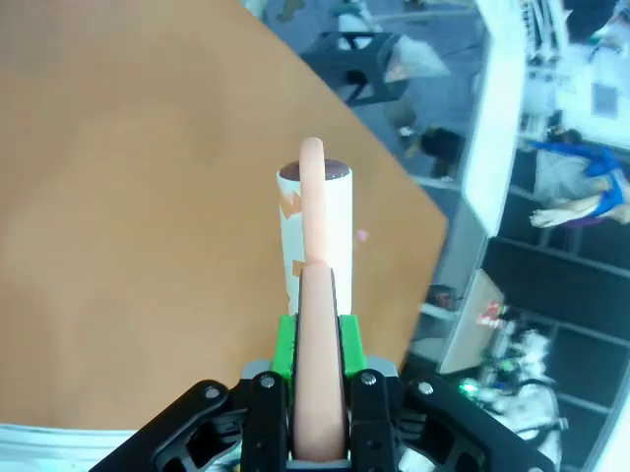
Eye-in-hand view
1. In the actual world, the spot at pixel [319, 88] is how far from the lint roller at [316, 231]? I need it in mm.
441 millimeters
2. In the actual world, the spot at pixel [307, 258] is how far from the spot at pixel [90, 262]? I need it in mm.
293 millimeters
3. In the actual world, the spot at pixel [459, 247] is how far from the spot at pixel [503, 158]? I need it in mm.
2679 millimeters
